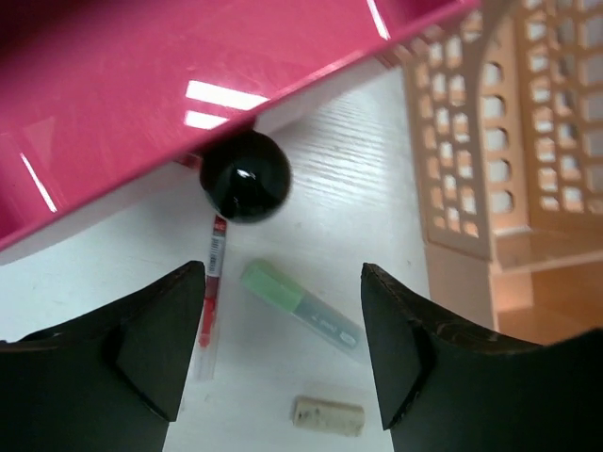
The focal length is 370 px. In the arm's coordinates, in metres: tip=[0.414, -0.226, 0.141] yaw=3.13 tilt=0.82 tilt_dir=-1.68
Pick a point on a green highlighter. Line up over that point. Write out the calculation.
Green highlighter: pixel (262, 280)
Where the gripper would land: (270, 240)
Gap right in the image ≈ -0.007 m
Gap up in the image ≈ -0.027 m
Image right, in the arm's axes = (cos(yaw), sin(yaw)) = (cos(3.13), sin(3.13)) = (-1.000, 0.012)
Image up, in the arm's axes = (-sin(yaw), cos(yaw)) = (-0.012, -1.000)
Move = gap right · image right + gap up · image up = -0.007 · (-1.000, 0.012) + (-0.027) · (-0.012, -1.000) = (0.007, 0.027) m
Target = tip + move = (0.414, -0.226) + (0.007, 0.027) = (0.421, -0.199) m
Length of the move = √(0.007² + 0.027²) = 0.028 m
Already lined up (within 0.02 m)? 0.028 ≥ 0.02, so no
